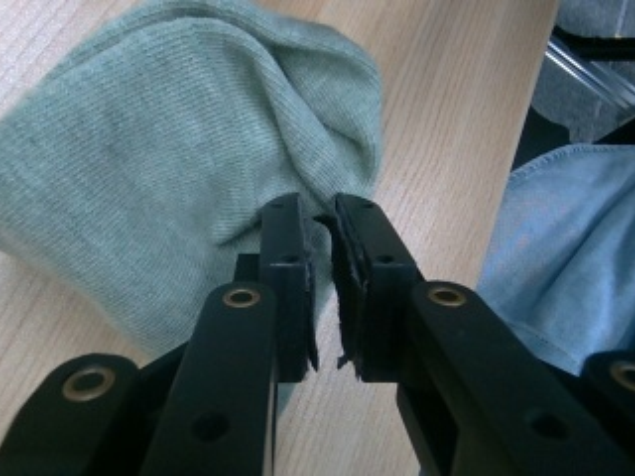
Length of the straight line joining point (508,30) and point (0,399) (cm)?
19.1 cm.
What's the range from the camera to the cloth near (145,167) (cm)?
8.4 cm.
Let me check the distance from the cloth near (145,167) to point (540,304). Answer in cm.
21.6 cm.
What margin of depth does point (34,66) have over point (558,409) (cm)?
4.9 cm.
